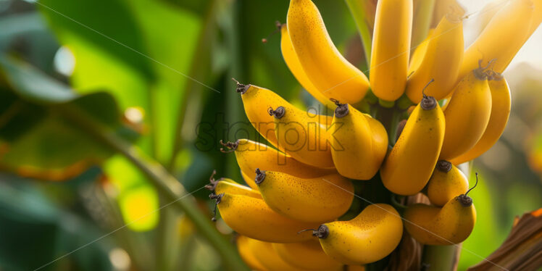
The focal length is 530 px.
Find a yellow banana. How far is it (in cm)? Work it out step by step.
Pixel: (268, 161)
Opposite edges: (222, 149), (332, 172)
Span in pixels = sqrt((332 - 222)^2 + (172 - 149)^2) = 112 px
True span ≈ 11.0 cm
Depth = focal length * true span / span in pixels = 530 * 11.0 / 112 = 52.1 cm
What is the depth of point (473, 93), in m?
0.449
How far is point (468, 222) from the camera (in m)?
0.449
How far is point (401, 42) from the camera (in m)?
0.475
